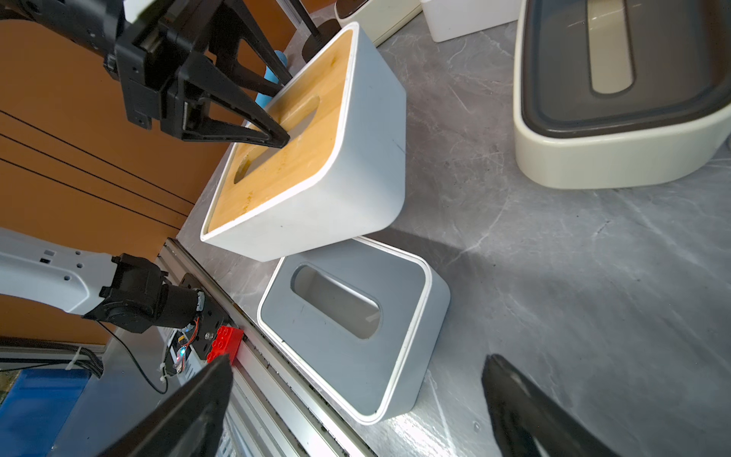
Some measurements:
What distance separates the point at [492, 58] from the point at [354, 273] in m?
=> Looks like 0.314 m.
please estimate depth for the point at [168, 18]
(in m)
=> About 0.158 m from the camera.
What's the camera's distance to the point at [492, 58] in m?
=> The point at [492, 58] sits about 0.332 m away.
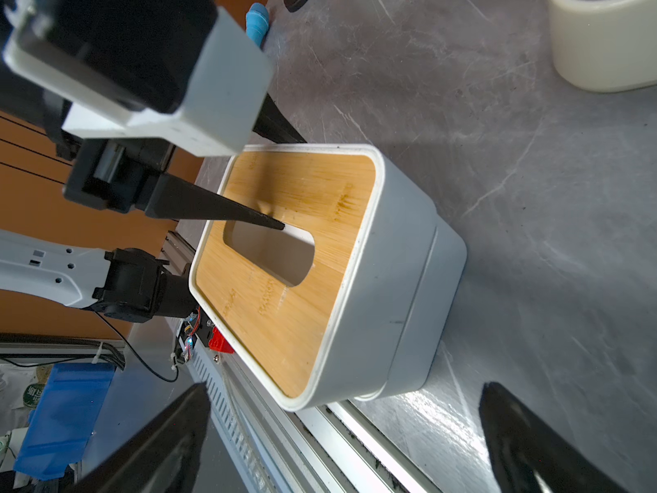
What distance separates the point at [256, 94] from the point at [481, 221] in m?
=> Looks like 0.188 m.
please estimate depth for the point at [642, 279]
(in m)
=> About 0.141 m from the camera.
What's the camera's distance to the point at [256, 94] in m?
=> The point at [256, 94] sits about 0.084 m away.
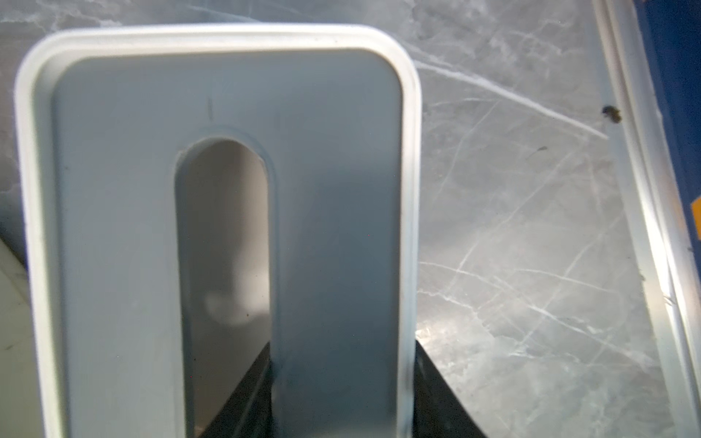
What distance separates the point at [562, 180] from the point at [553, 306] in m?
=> Looks like 0.069 m.
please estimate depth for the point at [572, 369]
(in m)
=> About 0.147 m from the camera.
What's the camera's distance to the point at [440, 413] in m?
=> The point at [440, 413] sits about 0.064 m away.
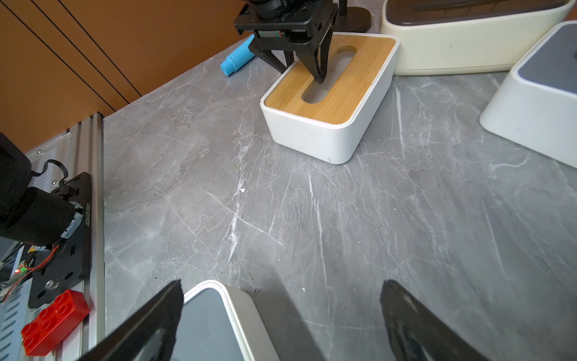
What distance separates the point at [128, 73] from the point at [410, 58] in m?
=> Looks like 0.598 m.
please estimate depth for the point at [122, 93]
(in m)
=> About 0.508 m from the camera.
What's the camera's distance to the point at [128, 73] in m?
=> The point at [128, 73] sits about 0.489 m away.
